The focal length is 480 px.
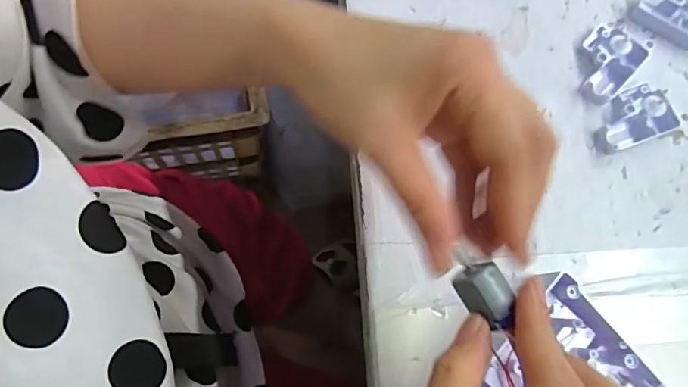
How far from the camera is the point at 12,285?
225 millimetres

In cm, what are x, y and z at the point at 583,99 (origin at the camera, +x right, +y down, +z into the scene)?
(15.1, -5.9, 32.7)

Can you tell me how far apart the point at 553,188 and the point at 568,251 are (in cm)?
3.9

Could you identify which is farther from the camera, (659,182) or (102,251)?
(659,182)

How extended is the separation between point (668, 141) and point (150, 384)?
1.133 feet

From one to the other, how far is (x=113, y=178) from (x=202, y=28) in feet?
0.92

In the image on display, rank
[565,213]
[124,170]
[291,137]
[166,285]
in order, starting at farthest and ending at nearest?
[291,137]
[124,170]
[166,285]
[565,213]

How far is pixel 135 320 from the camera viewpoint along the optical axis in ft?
0.87

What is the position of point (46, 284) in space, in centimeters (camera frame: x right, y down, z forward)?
(-15.7, 4.8, 23.8)

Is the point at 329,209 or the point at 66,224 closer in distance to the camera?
the point at 66,224

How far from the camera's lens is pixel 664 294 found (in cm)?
29.5

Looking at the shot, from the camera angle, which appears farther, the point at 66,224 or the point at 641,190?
the point at 641,190

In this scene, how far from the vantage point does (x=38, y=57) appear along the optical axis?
0.910 feet

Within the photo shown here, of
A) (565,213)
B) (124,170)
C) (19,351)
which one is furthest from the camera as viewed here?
(124,170)

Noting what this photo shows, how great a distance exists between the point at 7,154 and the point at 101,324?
0.10 meters

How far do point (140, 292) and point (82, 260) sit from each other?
0.04 meters

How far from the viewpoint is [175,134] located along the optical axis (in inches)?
24.18

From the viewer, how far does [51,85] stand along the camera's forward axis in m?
0.29

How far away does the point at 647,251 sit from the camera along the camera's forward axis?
30.2 centimetres

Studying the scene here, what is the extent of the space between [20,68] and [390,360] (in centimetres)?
27.7

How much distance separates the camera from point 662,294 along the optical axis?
295mm

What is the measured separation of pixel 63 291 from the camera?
0.24 m

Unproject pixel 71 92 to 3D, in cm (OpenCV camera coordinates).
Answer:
(-18.1, -6.7, 30.7)
